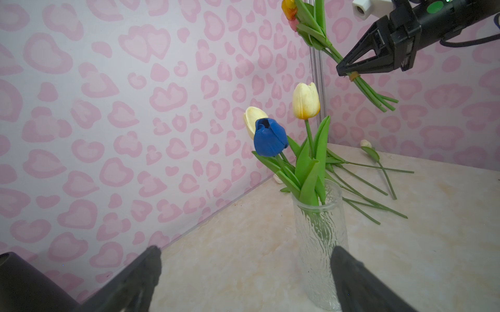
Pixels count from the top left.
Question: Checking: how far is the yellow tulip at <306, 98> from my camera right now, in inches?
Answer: Approximately 8.7 inches.

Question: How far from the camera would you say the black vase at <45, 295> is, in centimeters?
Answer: Approximately 31.9 centimeters.

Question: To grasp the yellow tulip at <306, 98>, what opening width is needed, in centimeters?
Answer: Approximately 3.3 centimeters.

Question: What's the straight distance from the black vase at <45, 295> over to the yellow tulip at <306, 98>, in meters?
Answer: Approximately 0.547 meters.

